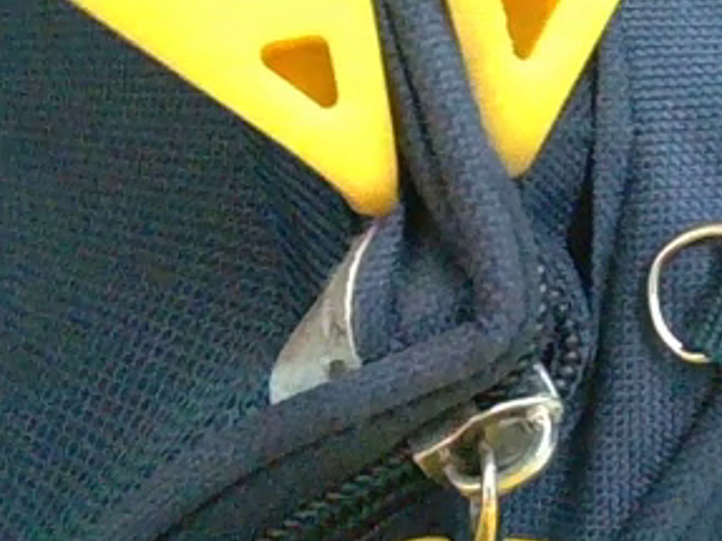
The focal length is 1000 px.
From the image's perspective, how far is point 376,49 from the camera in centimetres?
7.4

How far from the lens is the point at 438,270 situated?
8.3 centimetres

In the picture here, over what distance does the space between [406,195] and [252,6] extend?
0.070 ft

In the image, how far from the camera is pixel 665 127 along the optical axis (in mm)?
95

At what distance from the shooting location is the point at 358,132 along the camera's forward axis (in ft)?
0.252

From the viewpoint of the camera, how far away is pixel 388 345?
0.275 feet

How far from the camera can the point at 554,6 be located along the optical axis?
0.075m

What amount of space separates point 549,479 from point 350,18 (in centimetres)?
5.2

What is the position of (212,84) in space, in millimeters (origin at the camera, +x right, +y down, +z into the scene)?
(-11, -14, 74)

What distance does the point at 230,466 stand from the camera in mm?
87

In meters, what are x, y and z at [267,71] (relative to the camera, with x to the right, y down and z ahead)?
(-0.007, -0.015, 0.074)

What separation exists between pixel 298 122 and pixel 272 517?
3.7 cm

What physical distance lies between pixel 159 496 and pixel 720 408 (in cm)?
5.3

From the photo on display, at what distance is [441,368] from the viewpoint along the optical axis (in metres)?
0.080

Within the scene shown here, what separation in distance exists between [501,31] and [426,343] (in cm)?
2.6

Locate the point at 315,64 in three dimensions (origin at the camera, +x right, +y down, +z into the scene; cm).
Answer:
(-0.3, -1.6, 7.6)

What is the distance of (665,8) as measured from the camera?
0.098m
